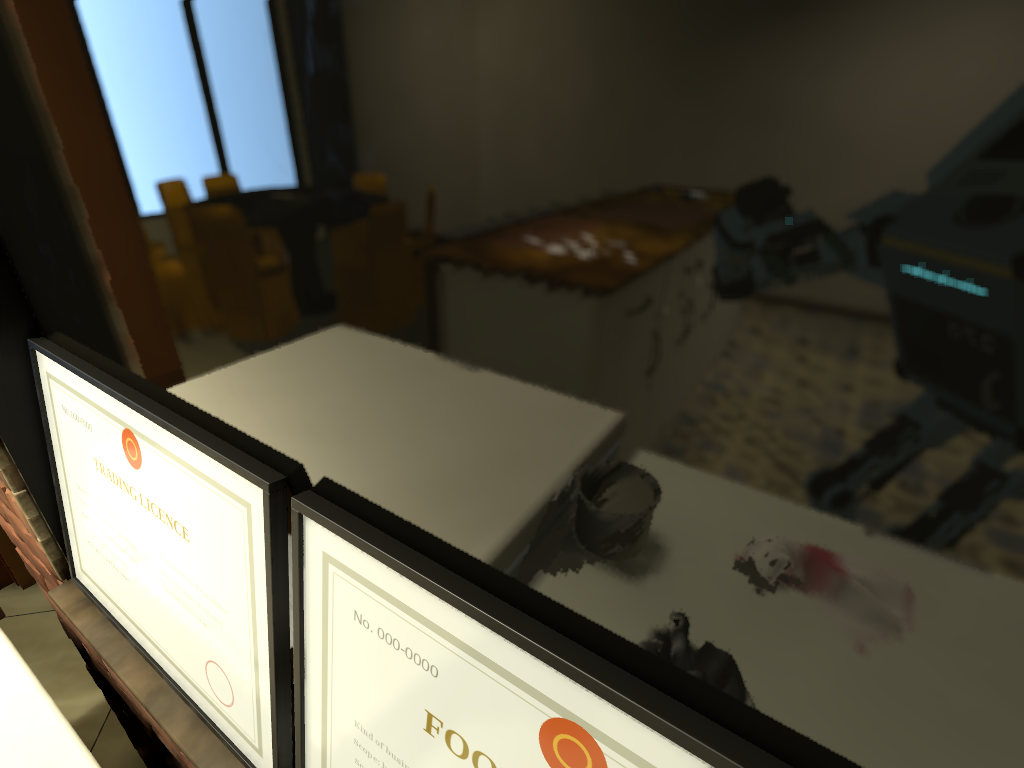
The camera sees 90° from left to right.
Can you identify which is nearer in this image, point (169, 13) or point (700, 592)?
point (700, 592)

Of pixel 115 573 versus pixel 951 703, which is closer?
pixel 951 703

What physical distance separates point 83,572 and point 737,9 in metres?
0.83

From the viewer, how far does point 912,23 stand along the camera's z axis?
4.20 inches

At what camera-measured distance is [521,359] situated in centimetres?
19.9

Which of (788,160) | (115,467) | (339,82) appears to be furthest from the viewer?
(115,467)

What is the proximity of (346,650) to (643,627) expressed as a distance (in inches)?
8.60

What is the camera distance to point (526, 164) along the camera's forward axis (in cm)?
16.7

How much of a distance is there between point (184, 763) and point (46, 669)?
1.05 metres

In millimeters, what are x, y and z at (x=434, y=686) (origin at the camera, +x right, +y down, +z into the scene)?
(-45, 175, 298)

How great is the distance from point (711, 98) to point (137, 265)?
15.19 inches

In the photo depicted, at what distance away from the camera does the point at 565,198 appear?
0.537 ft

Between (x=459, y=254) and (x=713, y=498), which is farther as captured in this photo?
(x=459, y=254)

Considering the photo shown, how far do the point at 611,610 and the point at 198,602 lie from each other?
0.41 metres

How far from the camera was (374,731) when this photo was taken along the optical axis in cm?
34.3

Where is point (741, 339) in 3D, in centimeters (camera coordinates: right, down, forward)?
(6.7, -1.3, 15.0)

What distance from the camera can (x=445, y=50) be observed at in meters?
0.17

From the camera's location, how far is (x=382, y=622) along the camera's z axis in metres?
0.31

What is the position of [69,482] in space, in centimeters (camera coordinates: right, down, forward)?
(-50.0, 11.1, 58.2)

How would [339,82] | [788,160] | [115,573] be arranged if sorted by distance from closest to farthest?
[788,160]
[339,82]
[115,573]

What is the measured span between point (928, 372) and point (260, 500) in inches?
14.72

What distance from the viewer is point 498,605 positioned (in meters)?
0.27

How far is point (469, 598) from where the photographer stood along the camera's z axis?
0.27 m
